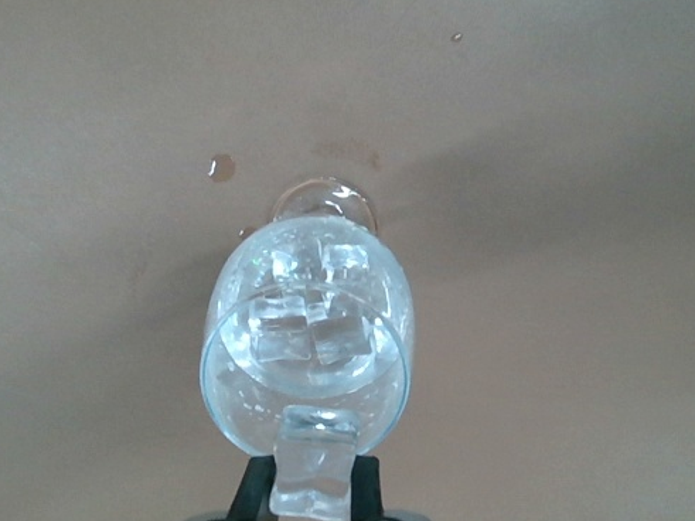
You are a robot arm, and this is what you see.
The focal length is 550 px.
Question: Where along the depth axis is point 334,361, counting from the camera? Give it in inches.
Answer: Close to 6.9 in.

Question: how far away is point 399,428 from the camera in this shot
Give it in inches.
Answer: 15.4 in.

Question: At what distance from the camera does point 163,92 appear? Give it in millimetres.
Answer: Maybe 326 mm.

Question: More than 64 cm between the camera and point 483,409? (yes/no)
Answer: no

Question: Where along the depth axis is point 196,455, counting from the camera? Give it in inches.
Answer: It's 15.6 in away.

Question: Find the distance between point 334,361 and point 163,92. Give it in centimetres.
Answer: About 22.5 cm apart.

